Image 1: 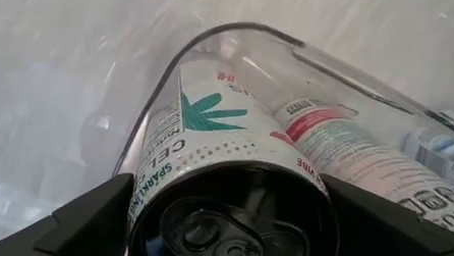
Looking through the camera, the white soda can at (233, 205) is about 8 cm away.
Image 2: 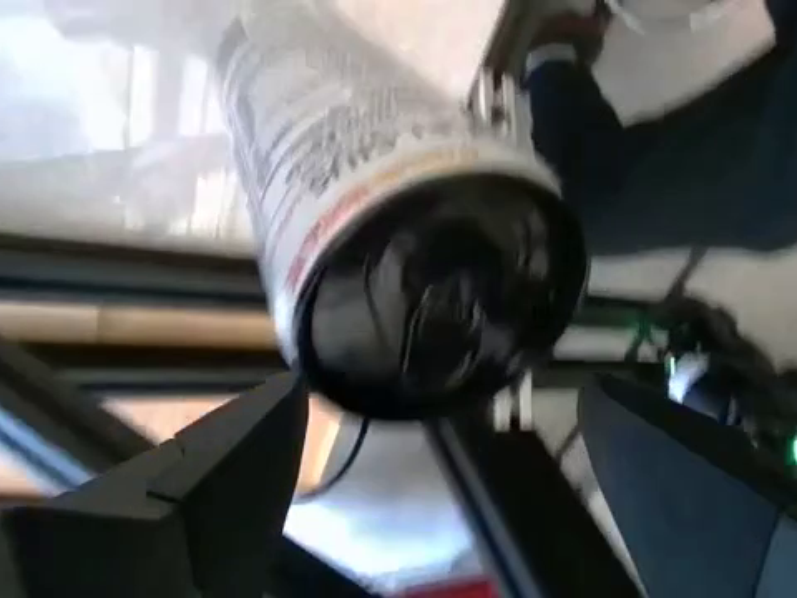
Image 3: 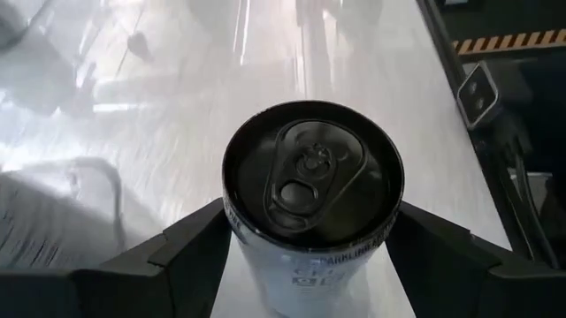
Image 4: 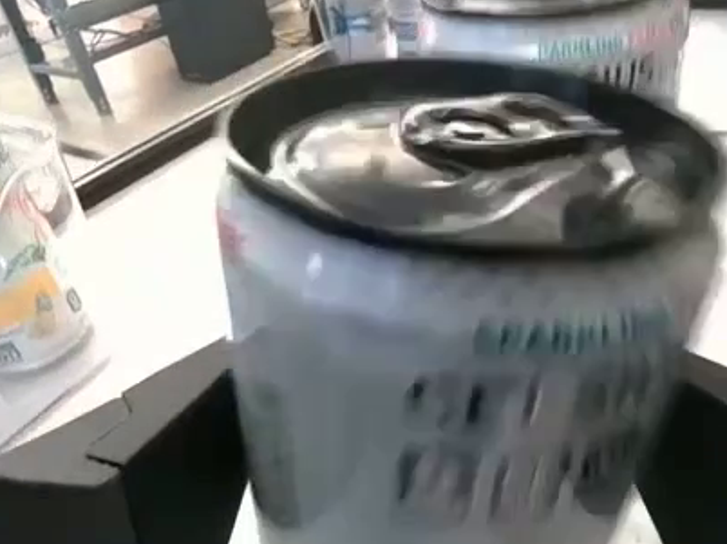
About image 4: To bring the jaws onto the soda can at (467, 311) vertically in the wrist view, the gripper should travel 3 cm up.
